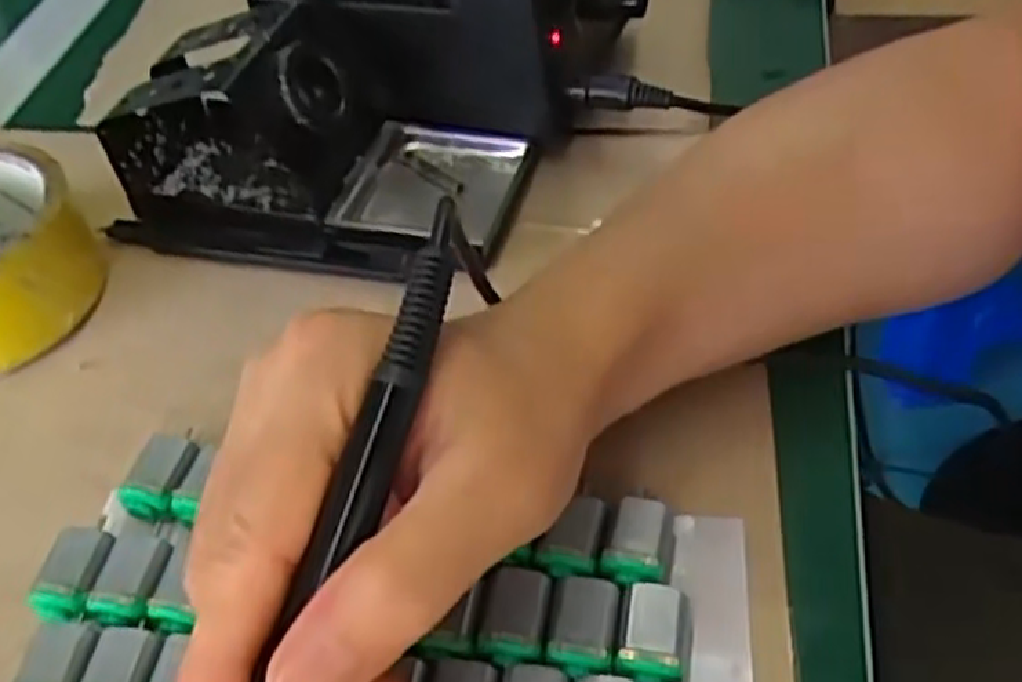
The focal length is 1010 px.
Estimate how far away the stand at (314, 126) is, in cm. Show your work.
Endpoints: (100, 120), (531, 172)
Real span: about 17.4 cm
Span in the image = sqrt((531 - 100)^2 + (172 - 120)^2) = 434 px
Distance = focal length * real span / span in the image = 1010 * 17.4 / 434 = 40.5 cm
